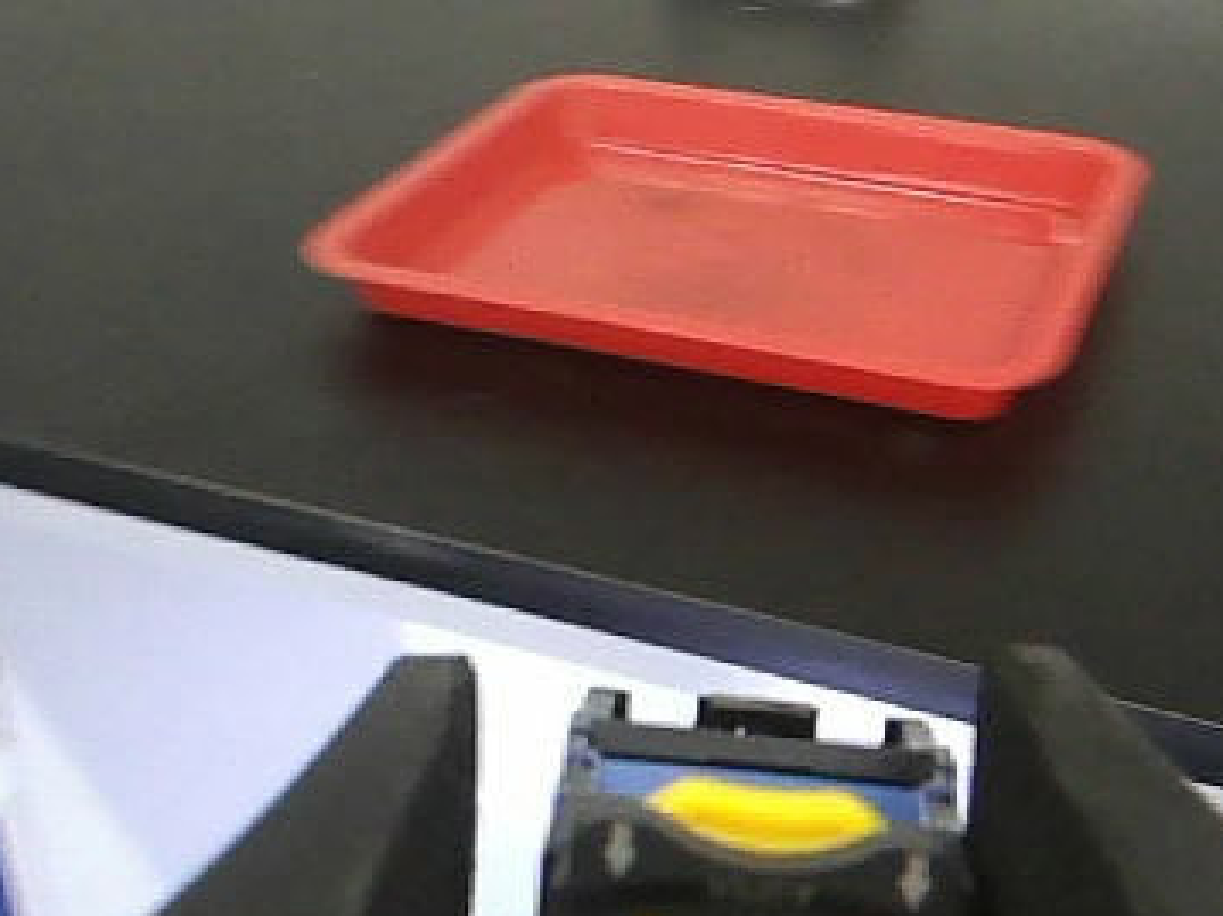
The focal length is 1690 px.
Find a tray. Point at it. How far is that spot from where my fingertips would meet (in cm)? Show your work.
Where the fingertips would meet: pixel (722, 778), depth ≈ 12.0 cm
Tray: pixel (852, 254), depth ≈ 80.0 cm
Ahead = object depth − fingertip depth = 80.0 − 12.0 = 68.0 cm
Right of the fingertips ≈ 6.2 cm
Down from the fingertips ≈ -7.9 cm
Straight-line distance = √(ahead² + right² + down²) = √(68.0² + 6.2² + (-7.9)²) = 68.7 cm
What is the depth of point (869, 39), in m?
1.08
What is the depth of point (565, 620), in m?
0.59
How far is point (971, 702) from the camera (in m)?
0.54
